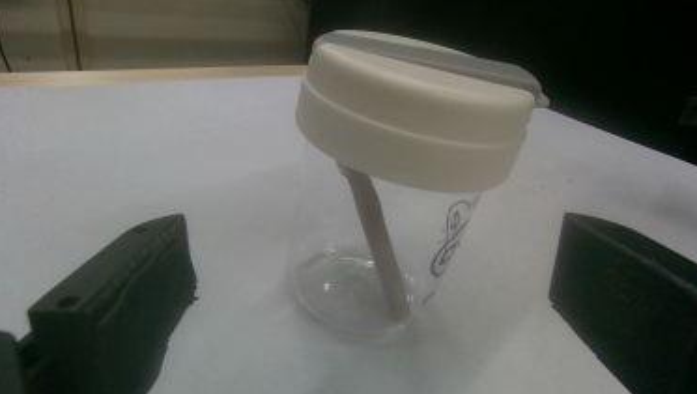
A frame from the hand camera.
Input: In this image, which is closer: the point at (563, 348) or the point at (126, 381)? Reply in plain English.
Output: The point at (126, 381) is nearer.
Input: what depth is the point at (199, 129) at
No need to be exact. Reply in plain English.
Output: It's roughly 32 cm from the lens.
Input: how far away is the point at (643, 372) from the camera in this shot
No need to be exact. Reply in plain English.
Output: Maybe 7 cm.
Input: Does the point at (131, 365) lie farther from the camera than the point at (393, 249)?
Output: No.
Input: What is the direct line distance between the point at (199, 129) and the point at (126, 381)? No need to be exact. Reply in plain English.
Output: Around 28 cm, point to point.
